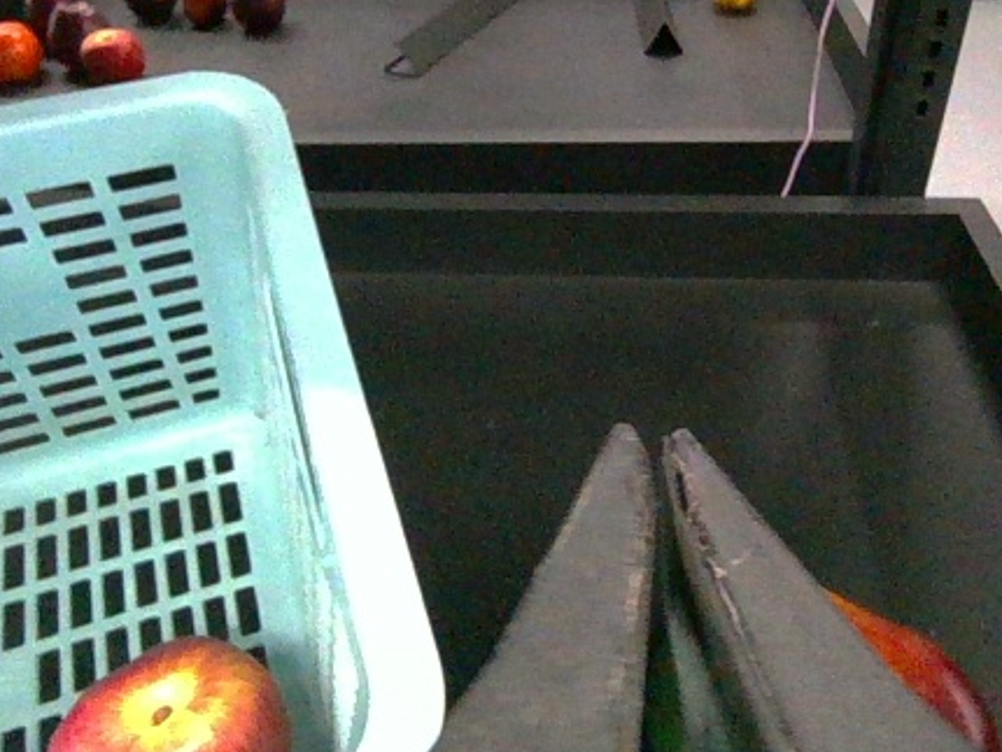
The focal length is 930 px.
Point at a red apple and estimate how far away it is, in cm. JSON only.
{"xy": [185, 725], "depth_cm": 30.9}
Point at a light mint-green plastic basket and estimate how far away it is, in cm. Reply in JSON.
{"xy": [101, 450], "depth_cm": 45.3}
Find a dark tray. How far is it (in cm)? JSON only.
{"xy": [863, 357], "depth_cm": 73.1}
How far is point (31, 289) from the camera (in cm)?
38.7
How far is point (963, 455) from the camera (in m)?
0.642
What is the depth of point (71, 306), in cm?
39.9
